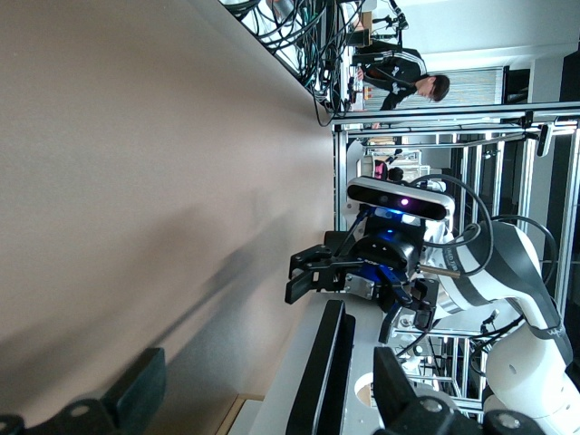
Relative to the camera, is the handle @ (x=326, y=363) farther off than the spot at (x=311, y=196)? No
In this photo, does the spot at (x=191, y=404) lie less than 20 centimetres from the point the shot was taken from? No
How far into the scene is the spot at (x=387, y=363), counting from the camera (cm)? About 13.2 centimetres
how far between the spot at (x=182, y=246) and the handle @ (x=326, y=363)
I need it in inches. About 7.8 inches
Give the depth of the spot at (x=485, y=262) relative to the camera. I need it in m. About 0.438 metres
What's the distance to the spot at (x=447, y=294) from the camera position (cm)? About 48.6 centimetres
